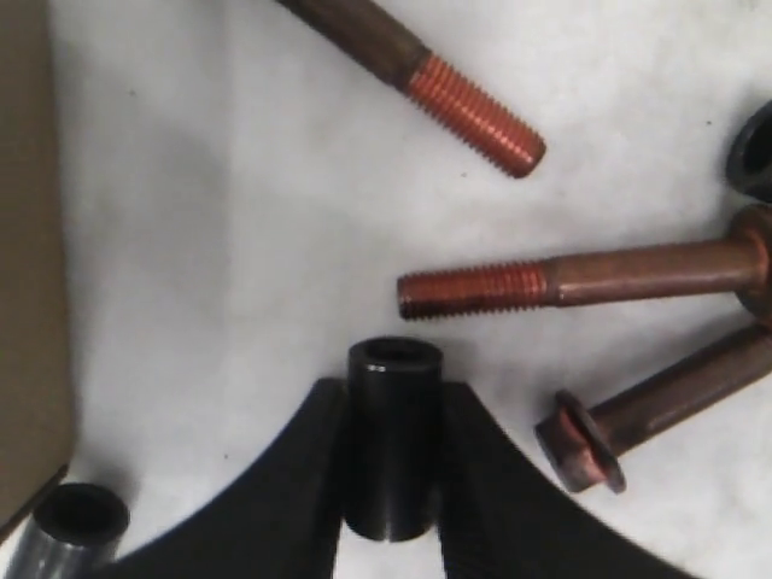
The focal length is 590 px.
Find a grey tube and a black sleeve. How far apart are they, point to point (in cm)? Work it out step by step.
Grey tube: pixel (75, 531), depth ≈ 11.5 cm
Black sleeve: pixel (395, 465), depth ≈ 10.4 cm
Offset across the image ≈ 6.3 cm
Depth offset = 11.5 - 10.4 = 1.1 cm
Total distance = √(offset across the image² + depth offset²) = √(6.3² + 1.1²) = 6.4 cm
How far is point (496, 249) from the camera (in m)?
0.118
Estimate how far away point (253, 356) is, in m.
0.120
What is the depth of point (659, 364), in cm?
12.4
